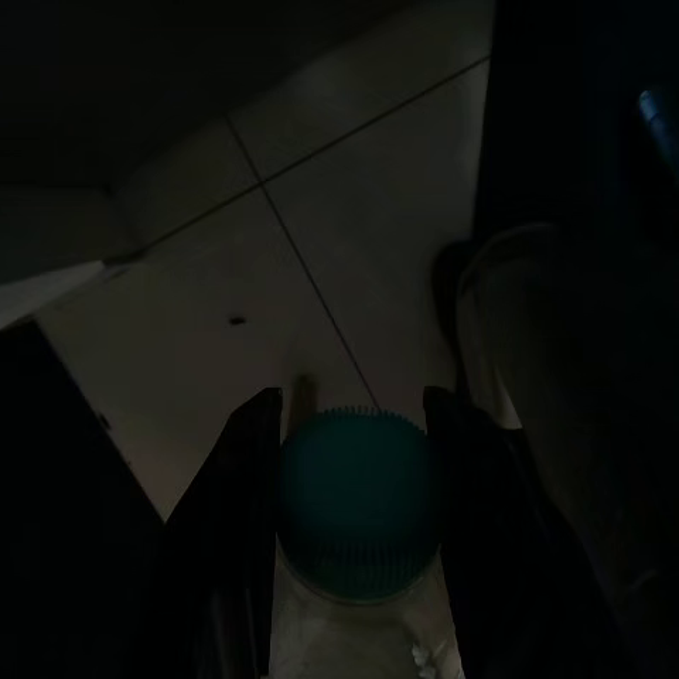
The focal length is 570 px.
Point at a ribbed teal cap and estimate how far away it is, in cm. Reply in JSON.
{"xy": [360, 473], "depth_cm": 8.6}
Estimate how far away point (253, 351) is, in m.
0.618
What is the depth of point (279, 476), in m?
0.090
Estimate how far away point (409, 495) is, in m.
0.084
